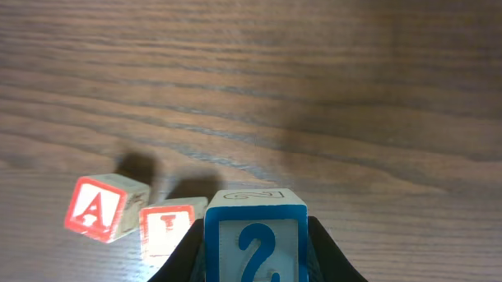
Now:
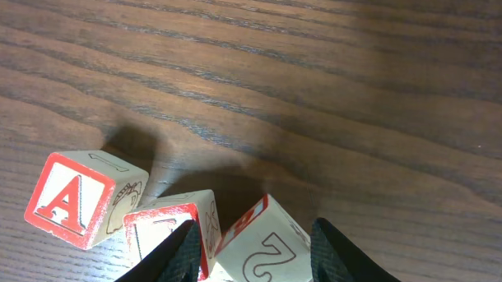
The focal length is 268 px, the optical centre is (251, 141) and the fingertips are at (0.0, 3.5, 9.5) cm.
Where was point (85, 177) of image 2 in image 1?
[105, 191]
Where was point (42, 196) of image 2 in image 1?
[76, 207]
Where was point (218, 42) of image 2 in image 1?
[192, 85]
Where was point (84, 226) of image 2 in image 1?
[107, 226]
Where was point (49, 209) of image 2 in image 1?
[81, 216]
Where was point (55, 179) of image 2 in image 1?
[84, 195]
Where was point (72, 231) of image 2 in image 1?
[99, 230]
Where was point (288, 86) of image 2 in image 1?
[245, 111]
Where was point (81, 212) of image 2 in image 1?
[104, 217]
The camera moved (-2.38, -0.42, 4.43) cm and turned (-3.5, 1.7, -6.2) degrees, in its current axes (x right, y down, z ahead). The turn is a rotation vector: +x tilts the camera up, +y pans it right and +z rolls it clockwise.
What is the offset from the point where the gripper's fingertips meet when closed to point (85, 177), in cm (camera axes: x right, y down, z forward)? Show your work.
Match in image 1: (105, 191)
Lens distortion: small
Corrected for the turn = (105, 191) rotated by (3.5, -1.7, 6.2) degrees = (92, 158)
Parallax in y = 158 - 177 = -19 px
Pixels from centre = 158 - 141 = 17 px
Depth = (focal length × move down - pixels from centre × move ahead) / parallax = (268 × (-0.42) - 17 × 4.43) / (-19) = (-112.56 - 75.31) / (-19) = -187.87 / (-19) = 9.9 cm
Right of the camera = (x - centre x) × depth / focal length = (85 - 251) × 9.9 / 268 = -6.1 cm
Down from the camera = (y - centre y) × depth / focal length = (177 - 141) × 9.9 / 268 = 1.3 cm
From the fingertips = (right, down, depth) - fingertips = (-6.1, 1.3, 9.9) - (0.0, 3.5, 9.5) = (-6.1, -2.2, 0.4) cm
Would the fingertips close on that exact spot? no
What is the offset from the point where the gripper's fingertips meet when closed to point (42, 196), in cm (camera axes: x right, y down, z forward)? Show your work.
Match in image 1: (76, 207)
Lens distortion: small
Corrected for the turn = (76, 207) rotated by (3.5, -1.7, 6.2) degrees = (61, 171)
Parallax in y = 171 - 196 = -25 px
Pixels from centre = 171 - 141 = 30 px
Depth = (focal length × move down - pixels from centre × move ahead) / parallax = (268 × (-0.42) - 30 × 4.43) / (-25) = (-112.56 - 132.9) / (-25) = -245.46 / (-25) = 9.8 cm
Right of the camera = (x - centre x) × depth / focal length = (42 - 251) × 9.8 / 268 = -7.6 cm
Down from the camera = (y - centre y) × depth / focal length = (196 - 141) × 9.8 / 268 = 2.0 cm
From the fingertips = (right, down, depth) - fingertips = (-7.6, 2.0, 9.8) - (0.0, 3.5, 9.5) = (-7.6, -1.5, 0.3) cm
Would the fingertips close on that exact spot? no
